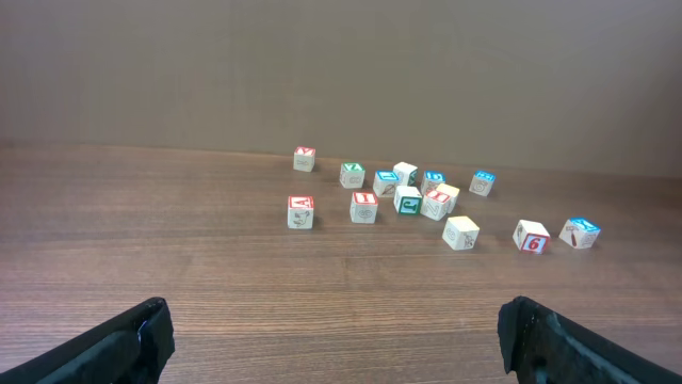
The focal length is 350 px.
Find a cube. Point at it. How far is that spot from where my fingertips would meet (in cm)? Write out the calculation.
Where the fingertips would meet: pixel (339, 315), depth: about 9.5 cm
Cube: pixel (460, 233), depth: about 41.9 cm
Forward = object depth - fingertip depth = 41.9 - 9.5 = 32.4 cm
Right of the fingertips: about 14.4 cm
Down from the fingertips: about 1.5 cm
Straight-line distance = sqrt(forward^2 + right^2 + down^2) = sqrt(32.4^2 + 14.4^2 + 1.5^2) = 35.5 cm
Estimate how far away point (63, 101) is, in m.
0.529
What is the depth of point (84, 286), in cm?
31.0
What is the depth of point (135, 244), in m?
0.366
